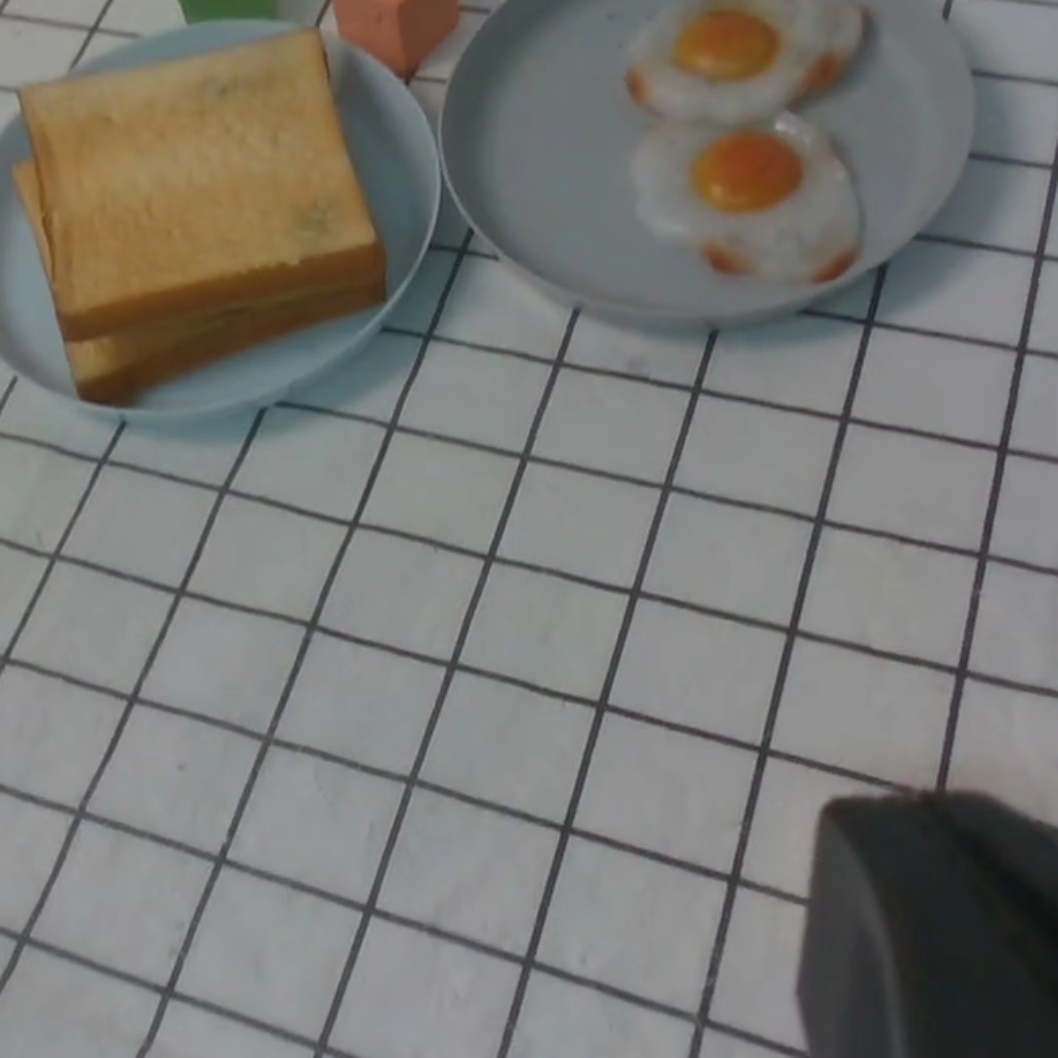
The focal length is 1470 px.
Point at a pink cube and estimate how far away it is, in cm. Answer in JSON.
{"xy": [394, 29], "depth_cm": 57.7}
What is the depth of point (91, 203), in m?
0.529
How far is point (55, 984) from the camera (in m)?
0.441
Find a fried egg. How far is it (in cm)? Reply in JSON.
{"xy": [739, 51], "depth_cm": 55.3}
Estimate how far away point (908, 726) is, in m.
0.430
